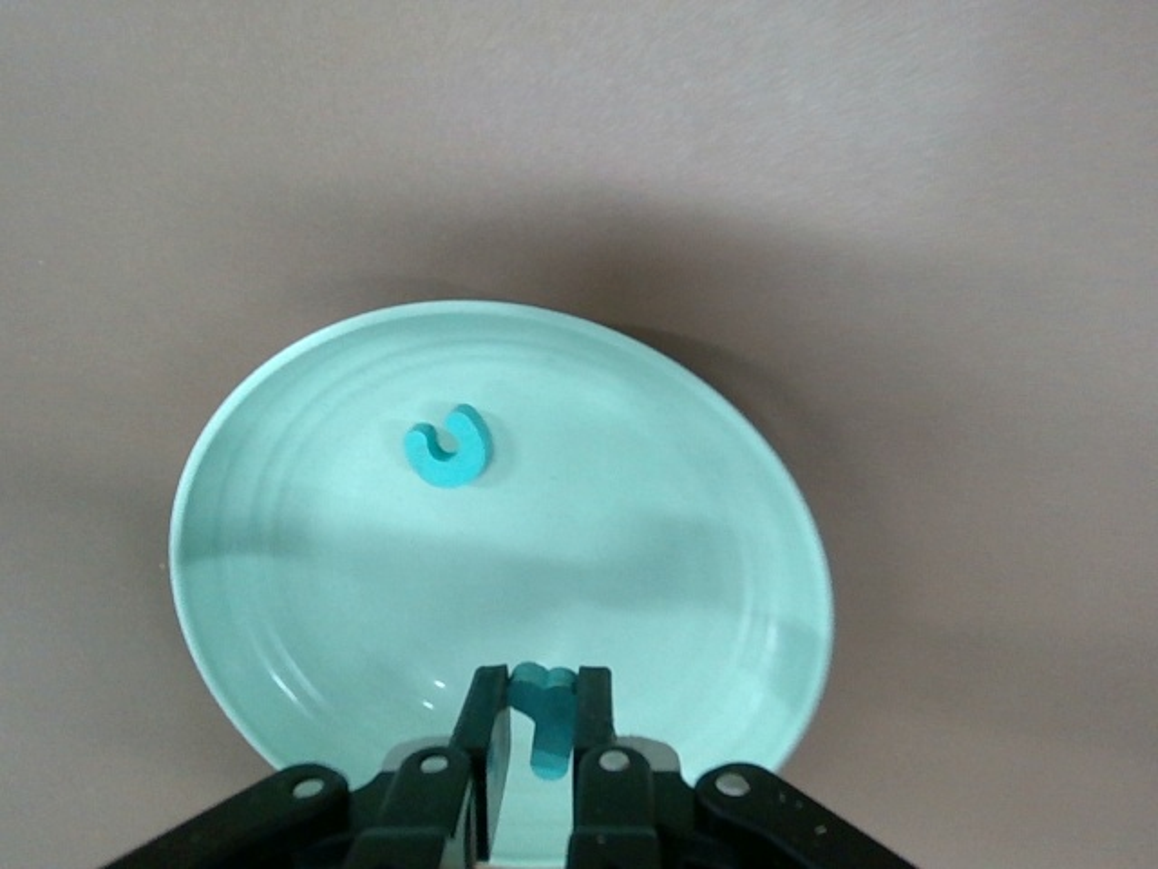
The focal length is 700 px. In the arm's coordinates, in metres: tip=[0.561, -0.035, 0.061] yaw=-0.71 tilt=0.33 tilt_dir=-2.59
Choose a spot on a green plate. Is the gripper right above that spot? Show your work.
Green plate: at (634, 534)
Spot straight below the gripper: (540, 707)
Error right in the picture: about 0.019 m
Error up in the picture: about 0.011 m
Picture right, in the arm's axes = (cos(yaw), sin(yaw)) = (cos(-0.71), sin(-0.71)) = (0.758, -0.652)
Picture up, in the arm's axes = (-sin(yaw), cos(yaw)) = (0.652, 0.758)
Move = error right * picture right + error up * picture up = 0.019 * (0.758, -0.652) + 0.011 * (0.652, 0.758) = (0.022, -0.004) m
Target = tip + move = (0.561, -0.035) + (0.022, -0.004) = (0.583, -0.039) m
Distance to move = sqrt(0.022^2 + (-0.004)^2) = 0.022 m
Lined up (within 0.02 m)? 0.022 >= 0.02, so no
